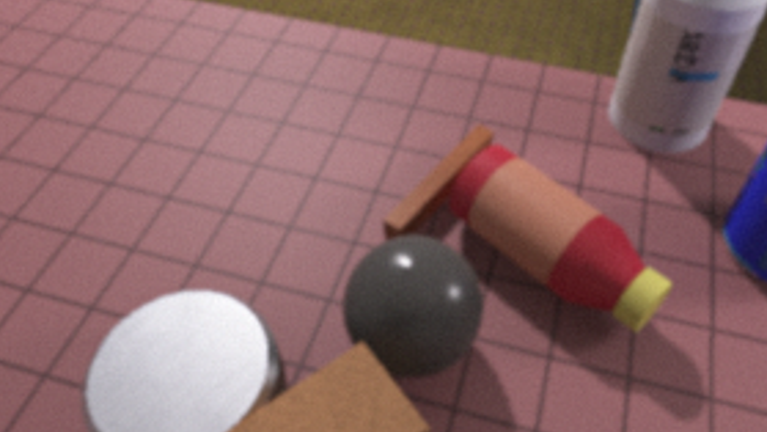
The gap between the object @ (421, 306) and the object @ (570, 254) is 0.031 m.
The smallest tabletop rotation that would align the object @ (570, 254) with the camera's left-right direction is 47 deg.
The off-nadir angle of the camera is 38 deg.
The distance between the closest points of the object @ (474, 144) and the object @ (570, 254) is 0.014 m.
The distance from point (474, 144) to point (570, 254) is 0.109 m.
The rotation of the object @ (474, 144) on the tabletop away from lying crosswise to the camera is 51 deg.
